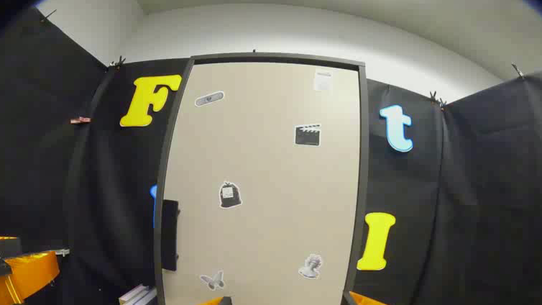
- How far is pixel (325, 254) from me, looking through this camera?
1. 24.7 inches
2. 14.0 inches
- 2
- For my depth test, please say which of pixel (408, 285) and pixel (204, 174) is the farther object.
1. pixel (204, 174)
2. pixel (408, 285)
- 2
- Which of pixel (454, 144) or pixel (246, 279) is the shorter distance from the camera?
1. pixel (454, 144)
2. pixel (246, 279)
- 2
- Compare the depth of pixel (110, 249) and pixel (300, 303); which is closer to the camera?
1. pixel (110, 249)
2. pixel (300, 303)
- 2
